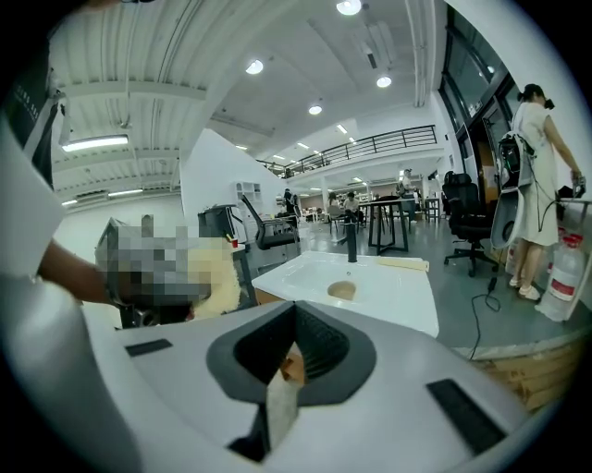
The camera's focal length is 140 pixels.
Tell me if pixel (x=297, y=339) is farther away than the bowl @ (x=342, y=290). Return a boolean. false
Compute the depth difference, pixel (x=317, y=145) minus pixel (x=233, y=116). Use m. 2.05
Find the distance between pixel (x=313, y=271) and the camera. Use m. 0.64
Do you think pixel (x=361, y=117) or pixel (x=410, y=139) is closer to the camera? pixel (x=410, y=139)
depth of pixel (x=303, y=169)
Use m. 6.25
